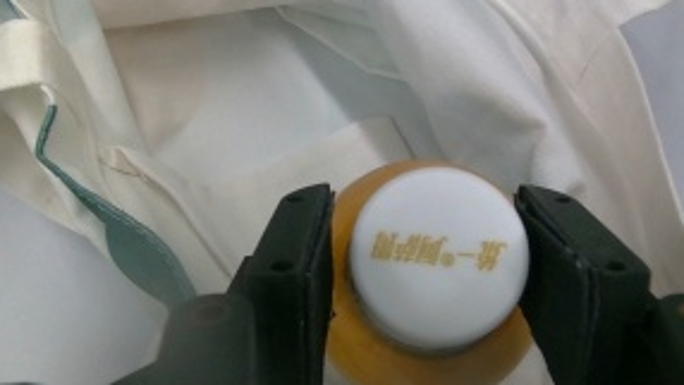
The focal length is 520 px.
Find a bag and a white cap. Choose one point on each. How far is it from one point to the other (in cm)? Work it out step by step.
Bag: pixel (235, 53), depth: about 27.4 cm
White cap: pixel (438, 247), depth: about 8.8 cm
Gap in the image plane: about 11.9 cm
Depth gap = 27.4 - 8.8 = 18.6 cm
Total distance = sqrt(gap in the image plane^2 + depth gap^2) = sqrt(11.9^2 + 18.6^2) = 22.1 cm
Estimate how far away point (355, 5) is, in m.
0.245
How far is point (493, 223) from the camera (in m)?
0.090
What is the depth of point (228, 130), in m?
0.265
